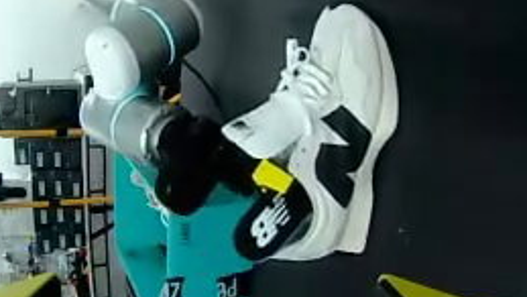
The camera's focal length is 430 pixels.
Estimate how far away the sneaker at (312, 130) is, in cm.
46.1
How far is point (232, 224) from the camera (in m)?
0.674
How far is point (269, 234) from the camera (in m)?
0.434
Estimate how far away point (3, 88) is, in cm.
278.6
